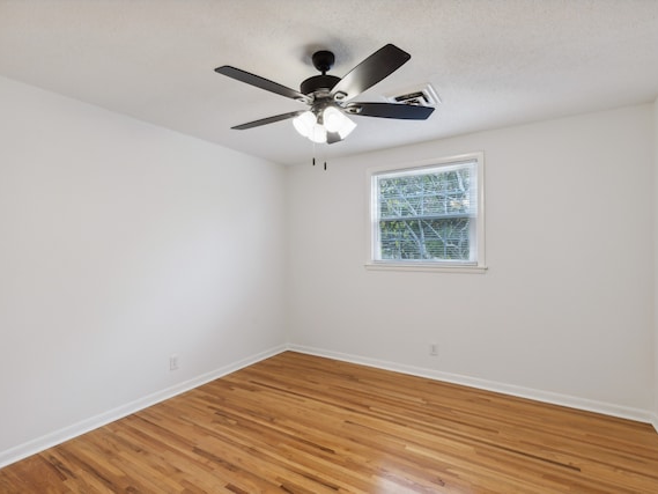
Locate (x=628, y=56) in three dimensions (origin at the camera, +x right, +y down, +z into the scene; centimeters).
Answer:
(167, -106, 205)

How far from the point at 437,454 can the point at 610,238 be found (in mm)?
2122

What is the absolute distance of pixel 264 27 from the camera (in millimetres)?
1737

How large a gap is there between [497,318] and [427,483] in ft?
5.77

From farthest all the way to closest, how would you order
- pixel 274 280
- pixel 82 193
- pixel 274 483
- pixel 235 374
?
pixel 274 280 > pixel 235 374 > pixel 82 193 > pixel 274 483

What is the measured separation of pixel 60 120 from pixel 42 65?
1.57 ft

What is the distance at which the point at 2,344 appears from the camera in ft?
7.22

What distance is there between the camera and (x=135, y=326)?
2960 millimetres

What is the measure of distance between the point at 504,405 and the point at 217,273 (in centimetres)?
290

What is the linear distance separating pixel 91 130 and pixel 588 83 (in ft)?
11.4

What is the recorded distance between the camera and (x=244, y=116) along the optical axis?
9.46ft

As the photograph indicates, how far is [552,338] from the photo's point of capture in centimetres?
309

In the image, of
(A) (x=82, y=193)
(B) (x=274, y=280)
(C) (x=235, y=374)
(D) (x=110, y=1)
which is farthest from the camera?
(B) (x=274, y=280)

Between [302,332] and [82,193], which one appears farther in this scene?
[302,332]

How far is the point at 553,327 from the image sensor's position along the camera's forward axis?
3.09m

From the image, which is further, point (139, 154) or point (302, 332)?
point (302, 332)

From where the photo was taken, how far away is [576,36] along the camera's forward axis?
6.04ft

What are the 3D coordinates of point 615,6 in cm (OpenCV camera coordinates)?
(127, -106, 162)

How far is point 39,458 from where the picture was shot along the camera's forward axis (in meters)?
2.25

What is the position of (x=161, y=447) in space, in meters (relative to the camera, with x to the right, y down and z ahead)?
(-1.12, 1.33, 2.38)

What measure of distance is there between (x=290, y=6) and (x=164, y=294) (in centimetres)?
254

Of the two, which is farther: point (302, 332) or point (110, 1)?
point (302, 332)

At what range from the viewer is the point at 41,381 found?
93.2 inches
